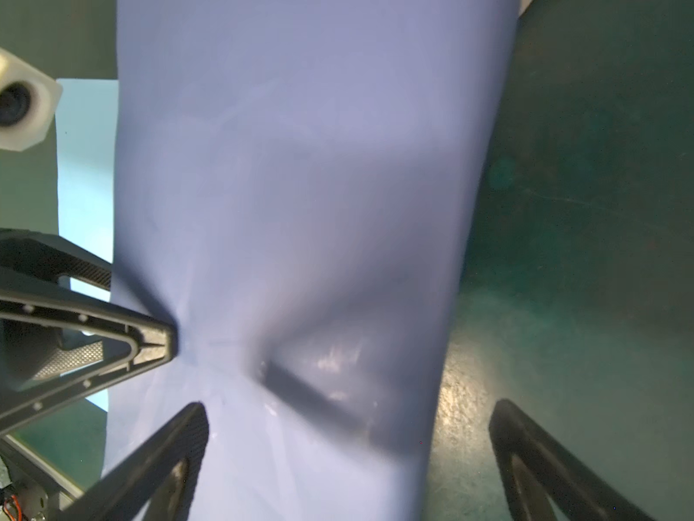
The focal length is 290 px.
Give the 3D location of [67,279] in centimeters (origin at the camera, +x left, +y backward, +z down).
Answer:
(14.0, -14.4, 0.9)

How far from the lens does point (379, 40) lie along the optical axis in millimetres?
72

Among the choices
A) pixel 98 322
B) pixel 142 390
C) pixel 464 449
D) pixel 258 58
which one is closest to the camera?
pixel 258 58

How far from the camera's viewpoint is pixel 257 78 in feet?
0.286

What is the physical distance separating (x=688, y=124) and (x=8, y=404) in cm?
28.4

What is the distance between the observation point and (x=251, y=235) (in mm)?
99

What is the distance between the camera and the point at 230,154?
0.095m

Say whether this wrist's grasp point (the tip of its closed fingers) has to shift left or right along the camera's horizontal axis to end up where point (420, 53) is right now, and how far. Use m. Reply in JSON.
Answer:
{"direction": "right", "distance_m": 0.020}

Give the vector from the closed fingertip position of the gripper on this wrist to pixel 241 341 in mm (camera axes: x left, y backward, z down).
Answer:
(39, -19, -18)

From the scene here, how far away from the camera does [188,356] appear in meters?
0.129

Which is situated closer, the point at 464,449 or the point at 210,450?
the point at 210,450

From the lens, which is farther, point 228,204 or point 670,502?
point 670,502

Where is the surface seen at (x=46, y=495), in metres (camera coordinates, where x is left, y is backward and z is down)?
(0.322, -0.315, 0.234)

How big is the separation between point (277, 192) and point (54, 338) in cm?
11.4

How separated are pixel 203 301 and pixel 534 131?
0.535ft

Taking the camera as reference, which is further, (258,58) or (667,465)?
(667,465)

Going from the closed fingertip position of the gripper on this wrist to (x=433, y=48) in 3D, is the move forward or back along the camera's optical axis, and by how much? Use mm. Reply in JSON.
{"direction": "back", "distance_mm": 27}

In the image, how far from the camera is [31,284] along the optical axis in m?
0.109

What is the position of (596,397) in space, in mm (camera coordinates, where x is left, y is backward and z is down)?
(-117, -140, 60)

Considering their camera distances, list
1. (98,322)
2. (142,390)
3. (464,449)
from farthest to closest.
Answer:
(464,449) > (142,390) > (98,322)

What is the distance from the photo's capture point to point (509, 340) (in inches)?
5.91

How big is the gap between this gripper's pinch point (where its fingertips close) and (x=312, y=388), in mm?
17

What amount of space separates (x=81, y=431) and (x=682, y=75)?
19.78 inches

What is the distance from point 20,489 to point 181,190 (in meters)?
0.467

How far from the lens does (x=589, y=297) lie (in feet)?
0.446

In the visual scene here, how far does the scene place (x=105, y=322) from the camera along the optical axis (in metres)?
0.118

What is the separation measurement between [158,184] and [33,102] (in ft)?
0.177
